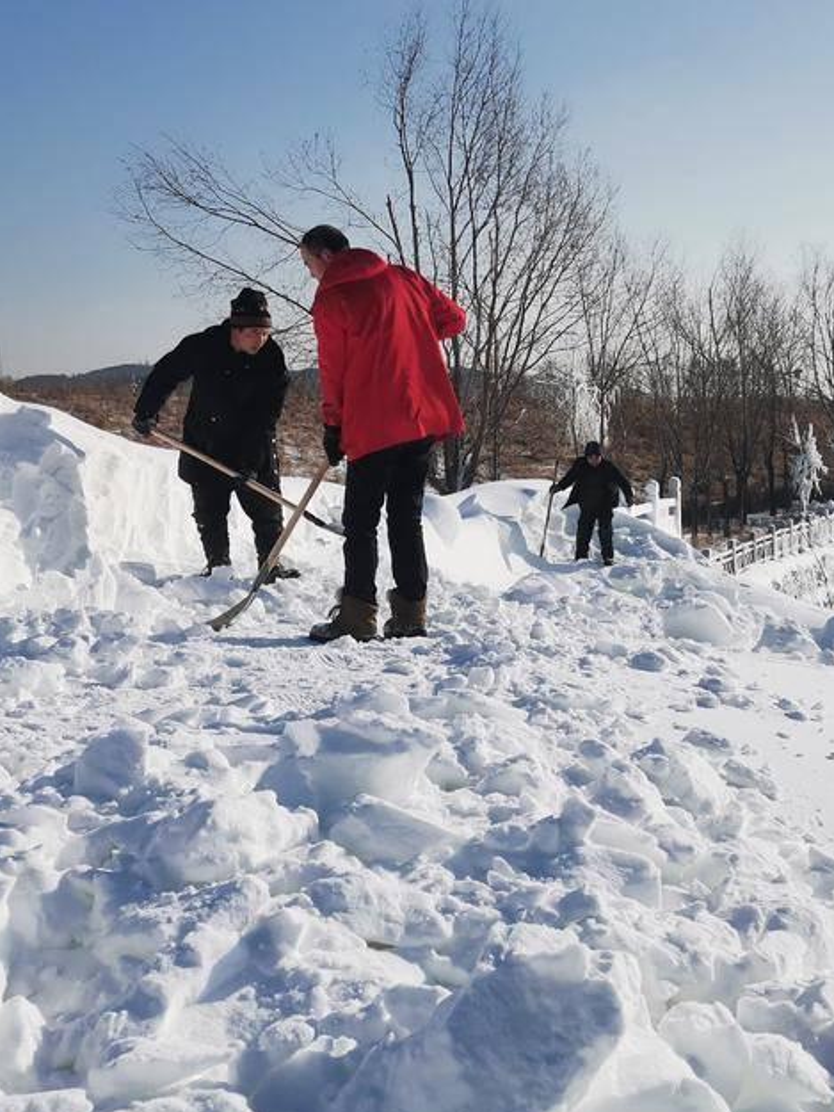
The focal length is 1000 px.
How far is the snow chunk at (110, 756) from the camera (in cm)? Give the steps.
Edges: (114, 728), (113, 799)
Physical size ≈ 16.0 cm
Size in the image = √((114 - 113)² + (799 - 728)²) = 71 px
Distance from the camera = focal length × physical size / size in the image = 1000 × 16.0 / 71 = 225.4 cm
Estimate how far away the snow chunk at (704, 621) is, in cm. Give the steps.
Edges: (662, 613), (735, 628)
Physical size ≈ 37.9 cm
Size in the image = √((735 - 662)² + (628 - 613)²) = 75 px
Distance from the camera = focal length × physical size / size in the image = 1000 × 37.9 / 75 = 505.3 cm
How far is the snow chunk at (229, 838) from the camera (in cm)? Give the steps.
Edges: (148, 862), (311, 817)
Physical size ≈ 31.8 cm
Size in the image = √((311 - 148)² + (862 - 817)²) = 169 px
Distance from the camera = focal length × physical size / size in the image = 1000 × 31.8 / 169 = 188.2 cm
